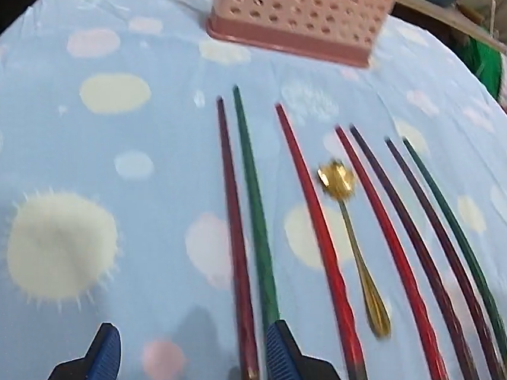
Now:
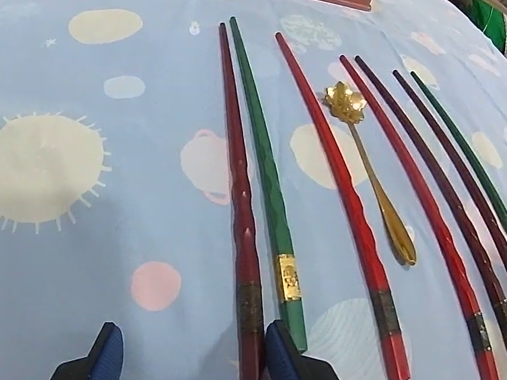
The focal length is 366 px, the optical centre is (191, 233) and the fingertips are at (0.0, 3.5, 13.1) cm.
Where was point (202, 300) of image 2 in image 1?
[204, 377]
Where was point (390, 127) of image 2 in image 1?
[377, 201]
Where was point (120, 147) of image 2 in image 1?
[131, 228]
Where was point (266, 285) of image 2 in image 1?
[258, 364]
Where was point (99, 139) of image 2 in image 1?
[112, 221]
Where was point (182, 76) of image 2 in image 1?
[187, 154]
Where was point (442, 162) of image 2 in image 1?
[424, 233]
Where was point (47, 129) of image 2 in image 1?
[64, 209]
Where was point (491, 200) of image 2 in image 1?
[469, 266]
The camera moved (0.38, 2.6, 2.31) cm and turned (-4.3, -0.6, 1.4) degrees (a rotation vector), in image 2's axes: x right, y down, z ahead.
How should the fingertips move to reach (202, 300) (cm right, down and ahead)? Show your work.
Same point in image 1: (204, 377)
Lens distortion: too large to triangulate
Estimated depth ≈ 13.5 cm
Right of the camera = (x - centre x) × depth / focal length = (202 - 191) × 13.5 / 366 = 0.4 cm
Down from the camera = (y - centre y) × depth / focal length = (300 - 233) × 13.5 / 366 = 2.5 cm
From the fingertips = (right, down, depth) - fingertips = (0.4, 2.5, 13.5) - (0.0, 3.5, 13.1) = (0.4, -1.0, 0.4) cm
Would the fingertips close on that exact spot? maybe
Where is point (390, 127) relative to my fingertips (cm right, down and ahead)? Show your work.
Same point in image 1: (377, 201)
Lens distortion: too large to triangulate
Estimated depth ≈ 19.5 cm
Right of the camera ≈ 12.3 cm
Down from the camera ≈ -6.5 cm
From the fingertips = (right, down, depth) - fingertips = (12.3, -6.5, 19.5) - (0.0, 3.5, 13.1) = (12.3, -10.0, 6.4) cm
Would the fingertips close on that exact spot? no
